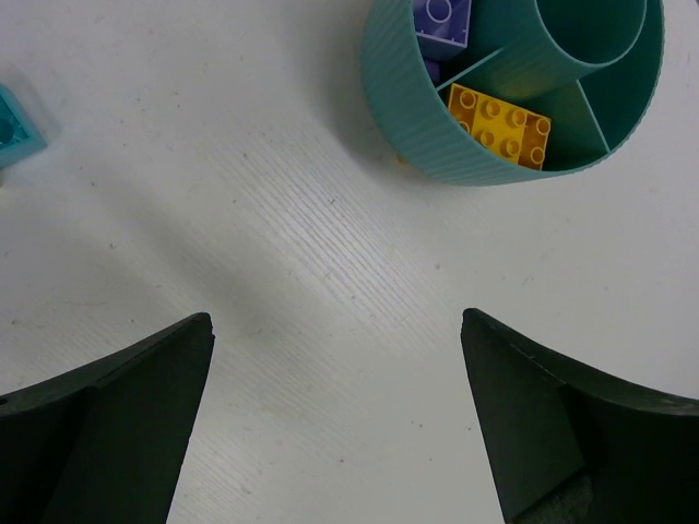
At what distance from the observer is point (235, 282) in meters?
0.262

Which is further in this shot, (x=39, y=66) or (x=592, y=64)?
(x=39, y=66)

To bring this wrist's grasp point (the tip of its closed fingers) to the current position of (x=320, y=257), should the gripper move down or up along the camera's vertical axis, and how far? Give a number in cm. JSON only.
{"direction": "up", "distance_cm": 2.4}

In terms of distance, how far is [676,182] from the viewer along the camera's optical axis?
0.363 metres

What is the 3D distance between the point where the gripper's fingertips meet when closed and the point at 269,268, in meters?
0.128

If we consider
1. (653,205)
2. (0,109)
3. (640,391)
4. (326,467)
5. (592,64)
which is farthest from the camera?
(653,205)

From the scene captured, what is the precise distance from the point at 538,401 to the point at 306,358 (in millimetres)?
204

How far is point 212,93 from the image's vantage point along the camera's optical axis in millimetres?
250

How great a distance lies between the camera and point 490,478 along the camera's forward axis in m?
0.327

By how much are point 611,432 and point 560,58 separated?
0.170 meters

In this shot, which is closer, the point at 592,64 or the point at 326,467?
the point at 592,64

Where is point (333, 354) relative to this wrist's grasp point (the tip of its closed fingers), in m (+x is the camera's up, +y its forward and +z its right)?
(-0.039, 0.134, -0.007)

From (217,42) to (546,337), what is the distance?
30.7 cm

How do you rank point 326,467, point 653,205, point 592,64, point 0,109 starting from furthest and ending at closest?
1. point 653,205
2. point 326,467
3. point 0,109
4. point 592,64

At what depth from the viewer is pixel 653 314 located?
36.6cm

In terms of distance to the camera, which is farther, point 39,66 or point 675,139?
point 675,139

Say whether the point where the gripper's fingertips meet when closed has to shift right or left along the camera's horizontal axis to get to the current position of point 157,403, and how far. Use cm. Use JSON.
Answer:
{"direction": "left", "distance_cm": 4.3}

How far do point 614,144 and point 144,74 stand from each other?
257 mm

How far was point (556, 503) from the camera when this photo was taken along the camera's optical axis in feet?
0.267

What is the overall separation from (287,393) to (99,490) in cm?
19.7

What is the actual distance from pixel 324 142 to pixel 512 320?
0.620ft

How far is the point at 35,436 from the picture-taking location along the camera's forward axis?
0.217ft

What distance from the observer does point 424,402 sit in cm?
30.6

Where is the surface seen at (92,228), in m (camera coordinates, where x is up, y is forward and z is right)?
(0.020, 0.237, -0.144)

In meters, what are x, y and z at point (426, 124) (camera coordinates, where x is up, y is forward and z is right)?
(0.068, 0.208, 0.036)

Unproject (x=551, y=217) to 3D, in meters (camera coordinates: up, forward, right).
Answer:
(0.036, 0.327, 0.151)

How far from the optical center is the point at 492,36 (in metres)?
0.200
